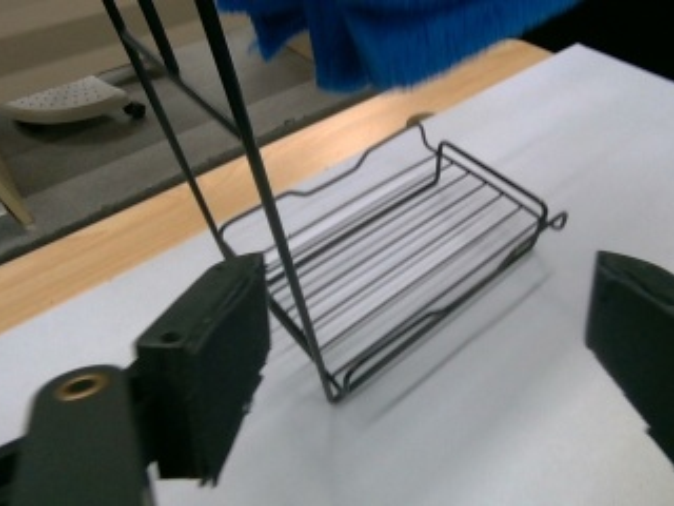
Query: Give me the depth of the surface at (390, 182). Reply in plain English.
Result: Depth: 40.8cm.
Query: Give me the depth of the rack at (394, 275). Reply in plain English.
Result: Depth: 33.8cm.
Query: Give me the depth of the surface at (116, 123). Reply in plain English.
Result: Depth: 165.0cm.
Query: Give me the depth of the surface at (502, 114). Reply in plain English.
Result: Depth: 46.9cm.
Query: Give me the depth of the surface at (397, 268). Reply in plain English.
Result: Depth: 34.2cm.
